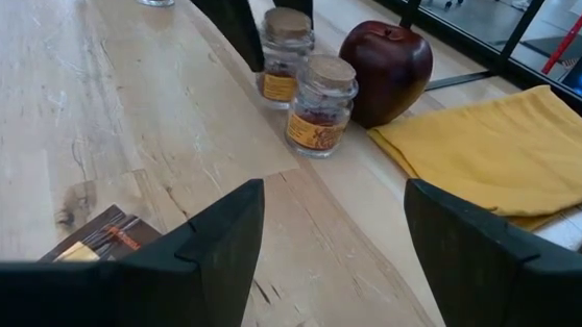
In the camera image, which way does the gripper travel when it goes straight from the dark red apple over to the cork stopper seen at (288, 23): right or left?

Left

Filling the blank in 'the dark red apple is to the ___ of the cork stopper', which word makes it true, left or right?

Right

